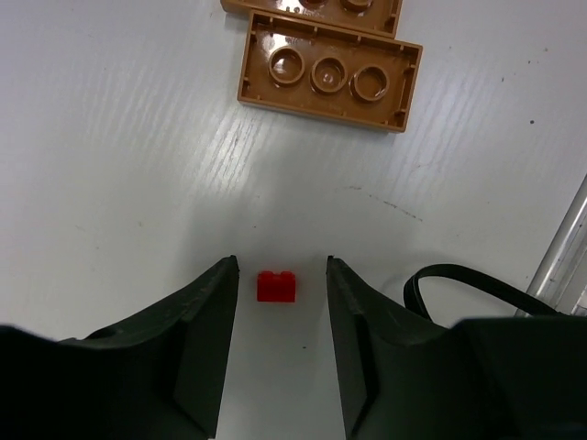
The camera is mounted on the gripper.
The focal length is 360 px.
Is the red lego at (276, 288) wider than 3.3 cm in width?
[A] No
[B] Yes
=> A
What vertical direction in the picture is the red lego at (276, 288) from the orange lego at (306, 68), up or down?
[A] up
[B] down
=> B
